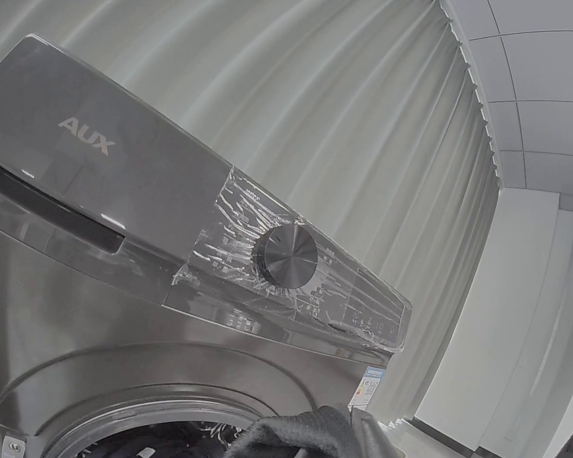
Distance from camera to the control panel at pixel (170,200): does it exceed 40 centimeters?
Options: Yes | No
No
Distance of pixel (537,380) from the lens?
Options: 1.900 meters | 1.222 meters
1.222 meters
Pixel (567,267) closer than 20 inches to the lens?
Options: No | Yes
No
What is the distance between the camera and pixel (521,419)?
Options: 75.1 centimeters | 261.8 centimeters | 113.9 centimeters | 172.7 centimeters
113.9 centimeters
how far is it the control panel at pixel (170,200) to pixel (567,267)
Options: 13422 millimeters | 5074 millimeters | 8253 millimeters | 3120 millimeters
3120 millimeters
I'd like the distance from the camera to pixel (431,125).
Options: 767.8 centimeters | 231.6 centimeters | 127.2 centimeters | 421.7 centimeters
127.2 centimeters
